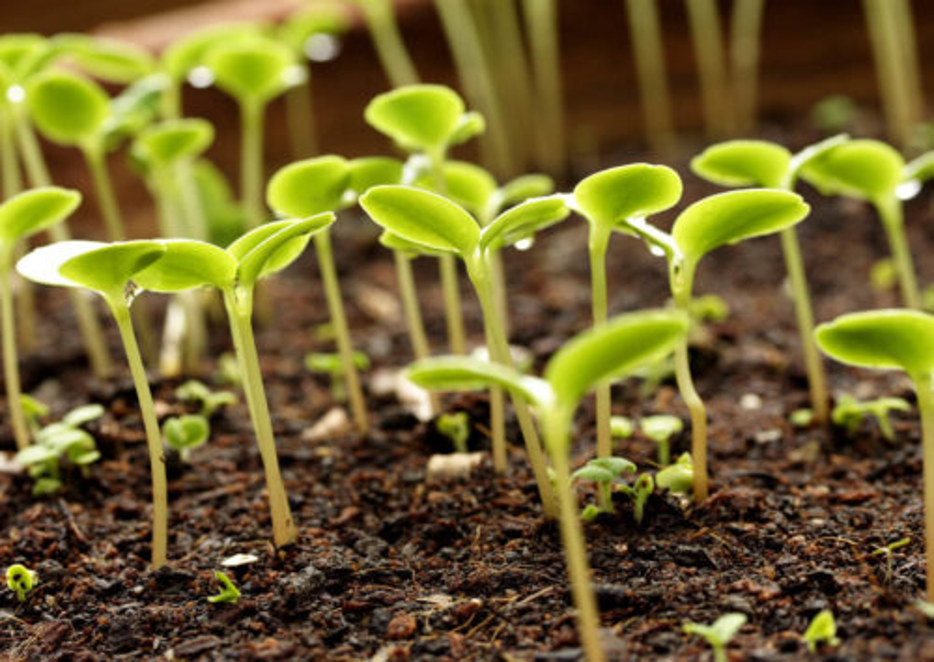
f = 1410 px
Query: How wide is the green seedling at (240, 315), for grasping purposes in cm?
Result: Measured across, the green seedling at (240, 315) comes to 3.1cm.
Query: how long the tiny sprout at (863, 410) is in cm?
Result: Based on the photo, the length of the tiny sprout at (863, 410) is estimated at 1.5cm.
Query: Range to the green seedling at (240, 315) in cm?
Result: The distance between the lens and the green seedling at (240, 315) is 22.3cm.
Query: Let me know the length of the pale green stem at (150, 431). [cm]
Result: The actual length of the pale green stem at (150, 431) is close to 4.3cm.
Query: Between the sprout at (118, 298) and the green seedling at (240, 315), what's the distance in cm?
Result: Going straight from the sprout at (118, 298) to the green seedling at (240, 315) covers 1.9cm.
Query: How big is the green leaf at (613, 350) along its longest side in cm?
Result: Judging from the image, the green leaf at (613, 350) is about 1.9cm long.
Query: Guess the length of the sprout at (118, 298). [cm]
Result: The estimated length of the sprout at (118, 298) is 4.9cm.
